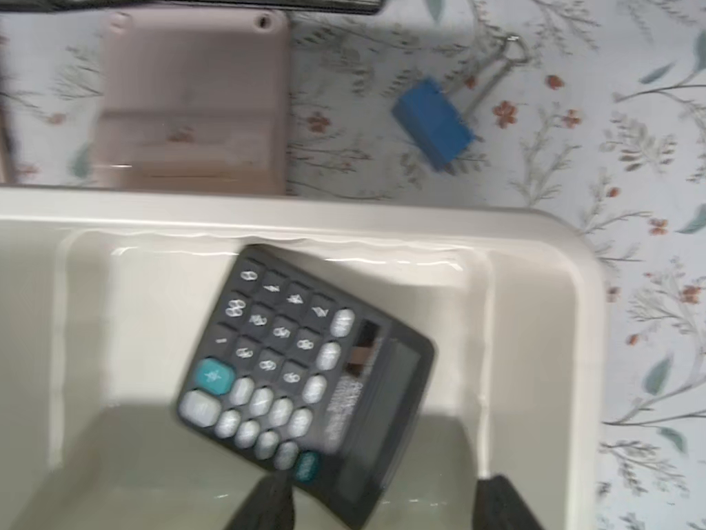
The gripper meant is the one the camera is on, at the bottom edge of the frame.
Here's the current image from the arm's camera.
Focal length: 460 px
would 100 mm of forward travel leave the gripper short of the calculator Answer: yes
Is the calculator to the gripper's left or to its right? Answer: left
